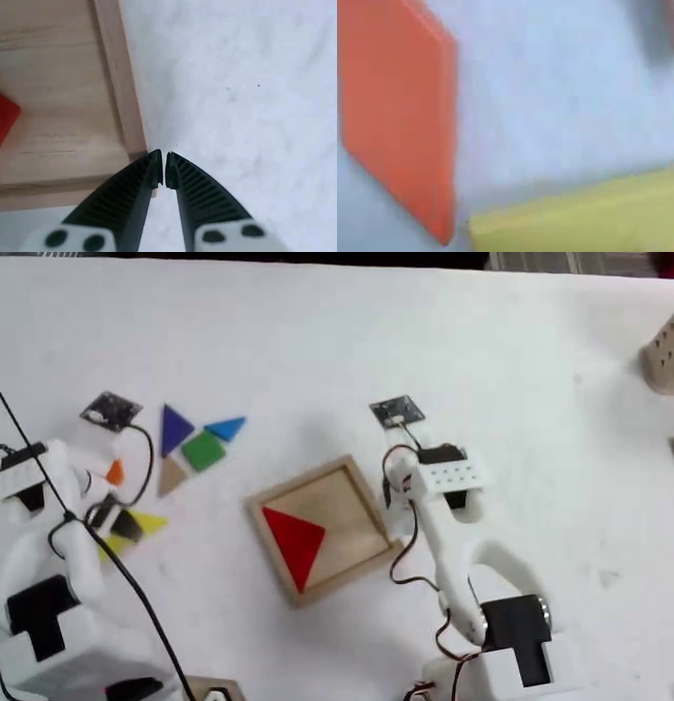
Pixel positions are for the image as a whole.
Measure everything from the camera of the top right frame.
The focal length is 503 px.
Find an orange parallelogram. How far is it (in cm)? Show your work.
Pixel: (399, 131)
Endpoints: (338, 83), (458, 78)
Span in the image = sqrt((458 - 338)**2 + (83 - 78)**2) = 120 px
Actual span ~ 2.8 cm
Distance = focal length * actual span / span in the image = 503 * 2.8 / 120 = 11.7 cm
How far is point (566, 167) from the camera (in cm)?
12.6
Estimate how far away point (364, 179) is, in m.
0.13
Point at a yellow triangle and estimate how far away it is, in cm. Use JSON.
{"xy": [598, 241], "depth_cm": 11.7}
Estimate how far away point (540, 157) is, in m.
0.13
